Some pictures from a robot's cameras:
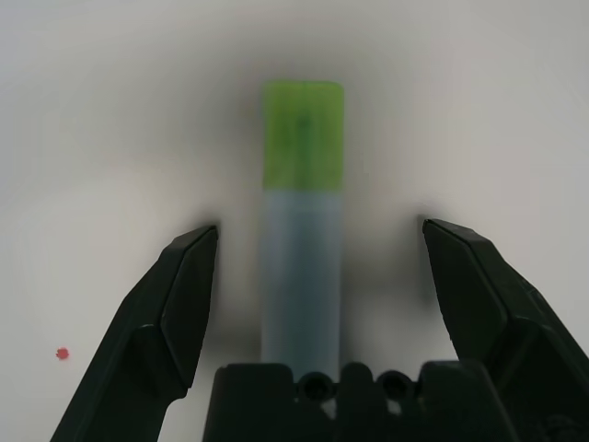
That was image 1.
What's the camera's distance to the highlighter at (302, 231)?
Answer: 11.9 centimeters.
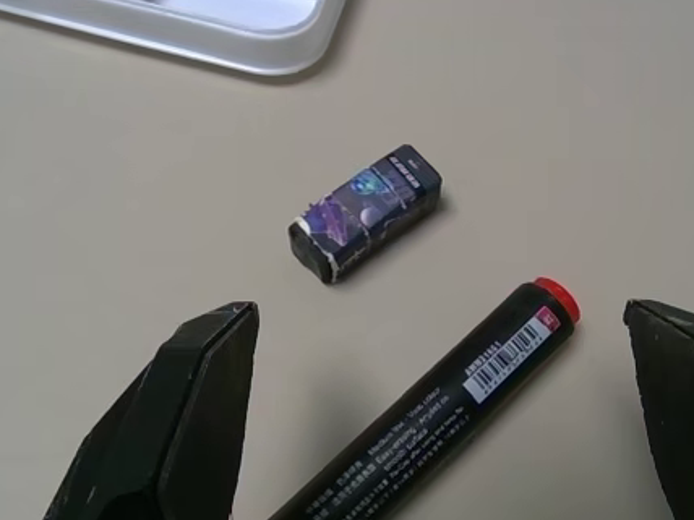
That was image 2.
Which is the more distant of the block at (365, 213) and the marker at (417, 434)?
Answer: The block.
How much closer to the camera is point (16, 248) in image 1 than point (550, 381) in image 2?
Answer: 3.5 centimeters.
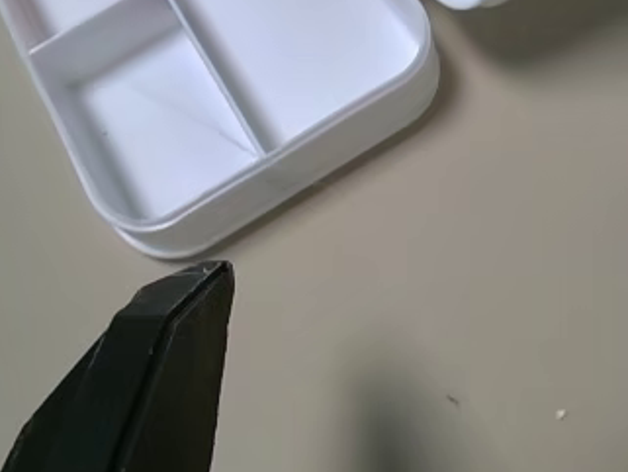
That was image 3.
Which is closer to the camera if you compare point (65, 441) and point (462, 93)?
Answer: Point (65, 441).
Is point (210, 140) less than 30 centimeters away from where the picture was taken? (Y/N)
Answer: Y.
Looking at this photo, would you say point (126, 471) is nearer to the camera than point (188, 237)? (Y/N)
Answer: Y.
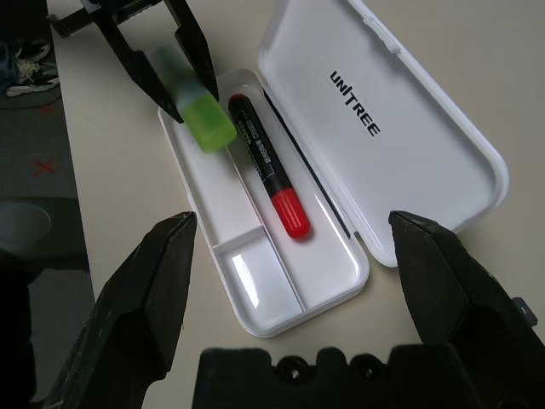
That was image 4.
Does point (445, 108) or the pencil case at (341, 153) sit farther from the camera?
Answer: The pencil case at (341, 153).
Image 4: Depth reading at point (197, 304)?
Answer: 21.0 centimeters.
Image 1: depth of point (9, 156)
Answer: 12.9 centimeters.
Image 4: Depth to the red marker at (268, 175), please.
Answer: 23.0 centimeters.
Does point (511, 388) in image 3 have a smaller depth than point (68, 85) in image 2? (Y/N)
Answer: Y.
